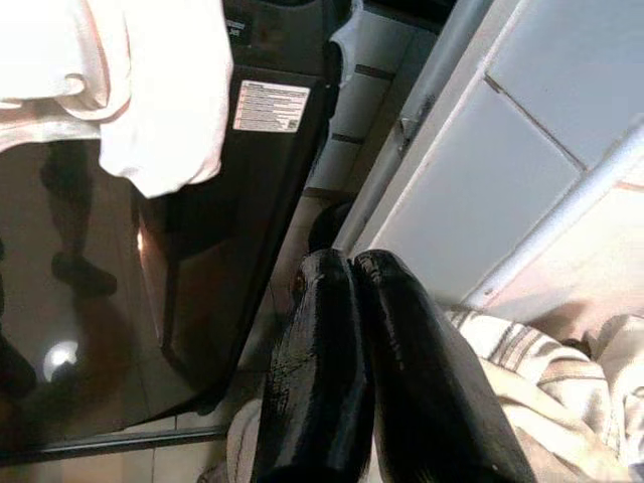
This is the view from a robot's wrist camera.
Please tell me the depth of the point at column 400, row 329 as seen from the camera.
6.5 centimetres
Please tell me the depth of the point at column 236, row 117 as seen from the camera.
32.5 centimetres
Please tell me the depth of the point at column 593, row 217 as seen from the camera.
24.2 centimetres
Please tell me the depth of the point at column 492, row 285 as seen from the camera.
30.6 centimetres
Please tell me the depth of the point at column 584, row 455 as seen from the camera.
21.0 centimetres
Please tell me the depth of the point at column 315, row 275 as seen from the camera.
8.3 centimetres
